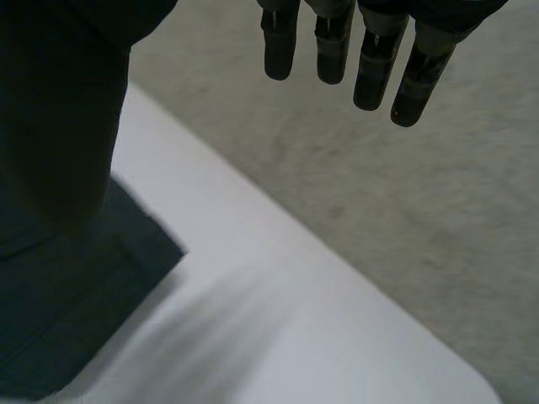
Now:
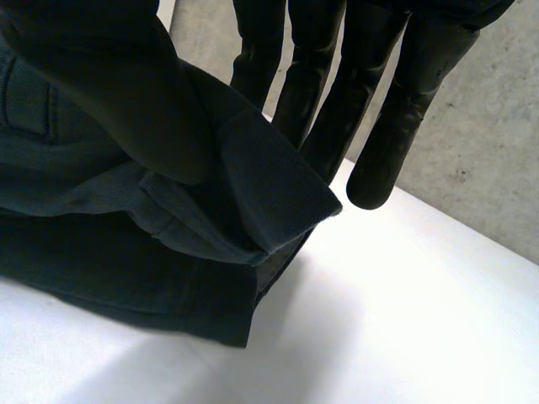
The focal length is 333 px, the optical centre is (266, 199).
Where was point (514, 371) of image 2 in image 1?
[311, 376]
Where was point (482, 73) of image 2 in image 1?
[360, 133]
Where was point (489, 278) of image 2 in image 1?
[331, 301]
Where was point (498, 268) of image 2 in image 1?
[343, 292]
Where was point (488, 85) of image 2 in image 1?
[362, 143]
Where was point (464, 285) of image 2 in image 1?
[306, 307]
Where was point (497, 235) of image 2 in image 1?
[355, 262]
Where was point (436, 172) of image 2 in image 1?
[318, 205]
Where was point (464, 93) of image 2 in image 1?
[346, 145]
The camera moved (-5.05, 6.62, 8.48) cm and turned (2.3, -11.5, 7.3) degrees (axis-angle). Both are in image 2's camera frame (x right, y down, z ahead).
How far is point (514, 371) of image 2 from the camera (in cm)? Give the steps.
In image 1: (311, 376)
Lens distortion: small
Without the rotation = (311, 376) rotated by (-2.3, 11.5, -7.3) degrees = (409, 392)
Shift in x = 409 - 514 = -105 px
Pixels from centre = 409 - 266 = 143 px
Depth = (focal length × move right - pixels from centre × move ahead) / shift = (333 × (-5.05) - 143 × 8.48) / (-105) = (-1681.65 - 1212.64) / (-105) = -2894.29 / (-105) = 27.6 cm
